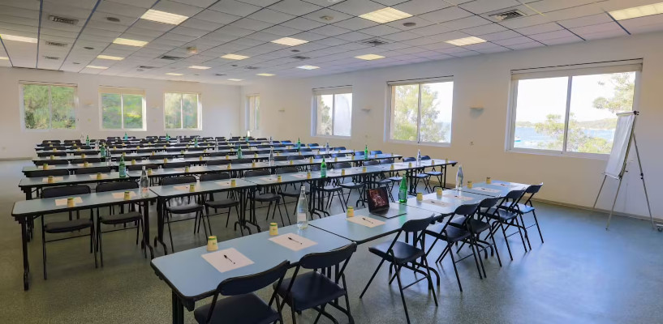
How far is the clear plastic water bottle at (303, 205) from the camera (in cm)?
305.5
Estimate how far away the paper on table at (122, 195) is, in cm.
410.4
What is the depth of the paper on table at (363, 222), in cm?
329.5
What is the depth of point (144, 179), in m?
4.266
